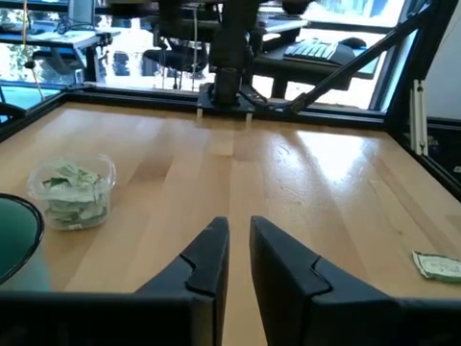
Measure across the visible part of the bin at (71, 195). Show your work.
Physical size: about 7.7 cm
Edges: (28, 192), (110, 192)
Size in the image = 110 - 28 = 82 px
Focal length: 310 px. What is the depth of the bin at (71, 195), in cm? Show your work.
Distance from the camera = focal length * physical size / size in the image = 310 * 7.7 / 82 = 29.1 cm
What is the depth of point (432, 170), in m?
0.503
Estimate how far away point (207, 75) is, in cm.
63.9
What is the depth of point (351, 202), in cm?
41.4
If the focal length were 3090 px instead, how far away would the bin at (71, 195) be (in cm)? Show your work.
Distance from the camera = focal length * physical size / size in the image = 3090 * 7.7 / 82 = 290.2 cm
